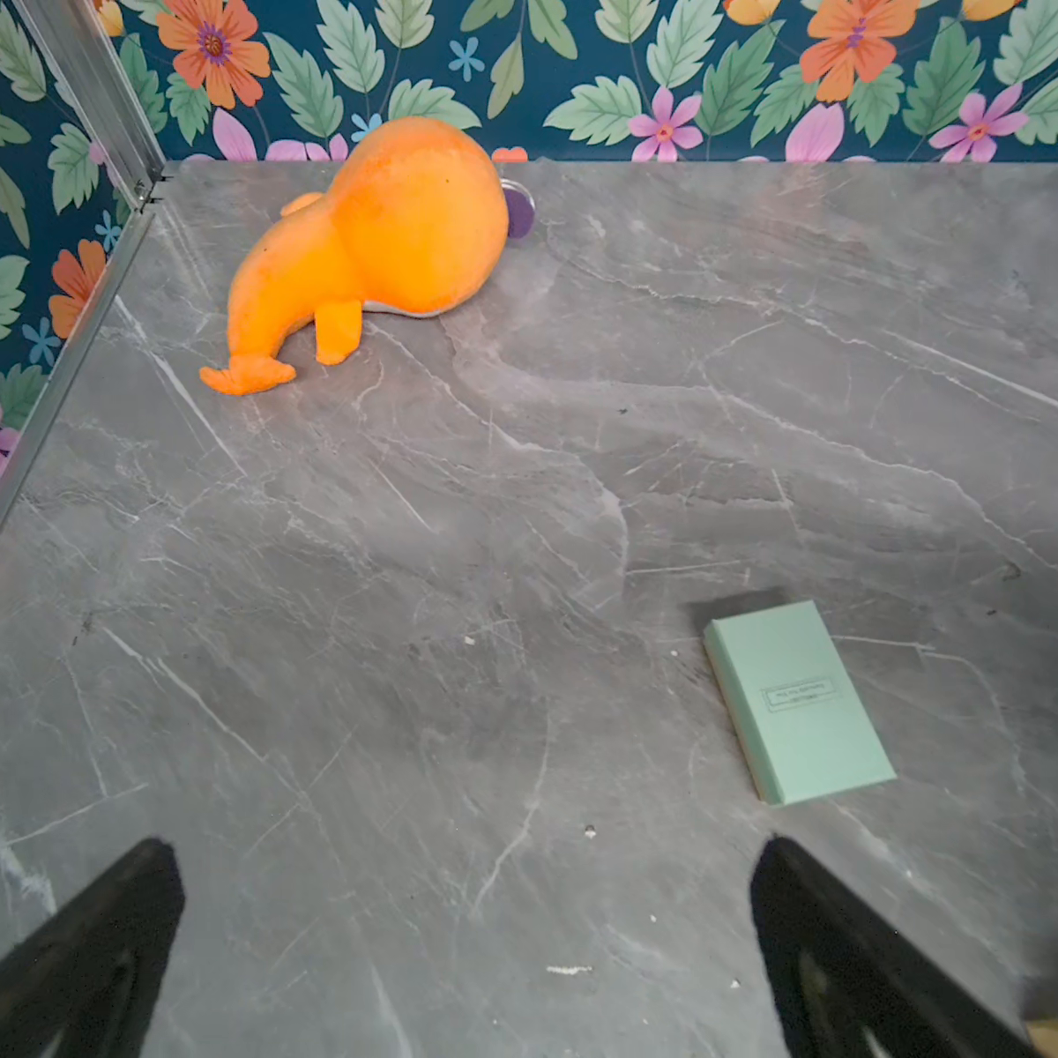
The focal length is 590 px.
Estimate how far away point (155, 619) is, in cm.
33.5
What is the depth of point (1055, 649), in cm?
30.0
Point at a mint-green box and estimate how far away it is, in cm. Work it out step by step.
Position in the image: (813, 747)
Edges: (735, 724), (851, 681)
Size in the image = sqrt((851 - 735)**2 + (724 - 681)**2) = 124 px
Physical size ~ 5.5 cm
Distance = focal length * physical size / size in the image = 590 * 5.5 / 124 = 26.2 cm
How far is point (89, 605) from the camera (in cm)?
34.2
